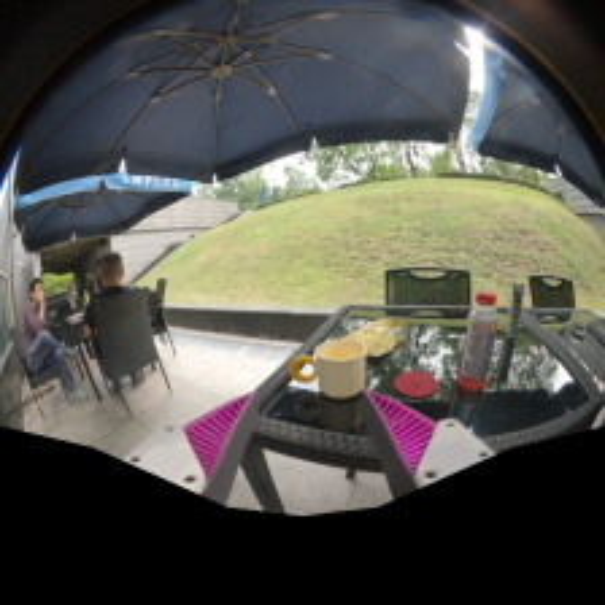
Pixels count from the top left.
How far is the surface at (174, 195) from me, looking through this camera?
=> From the lens, the surface at (174, 195) is about 250.1 cm away.
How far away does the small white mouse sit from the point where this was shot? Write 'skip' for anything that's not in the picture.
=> skip
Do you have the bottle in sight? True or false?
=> true
